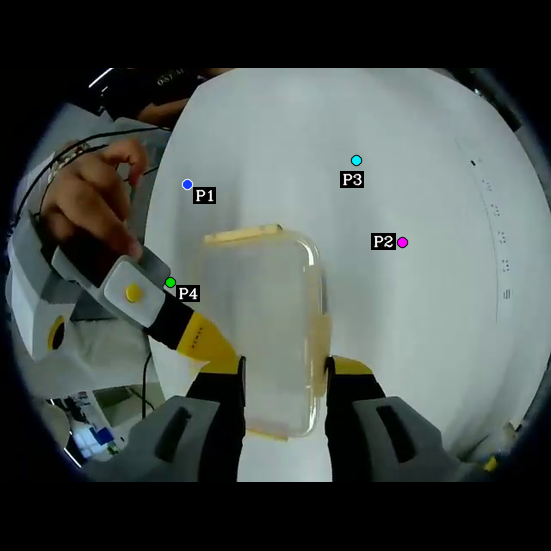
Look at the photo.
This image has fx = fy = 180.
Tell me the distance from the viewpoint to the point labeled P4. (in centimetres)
Around 23.9 centimeters.
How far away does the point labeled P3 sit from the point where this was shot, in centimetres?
Around 17.3 centimeters.
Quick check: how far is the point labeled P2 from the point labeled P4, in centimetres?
Around 31.1 centimeters.
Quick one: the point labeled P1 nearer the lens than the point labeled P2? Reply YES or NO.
NO.
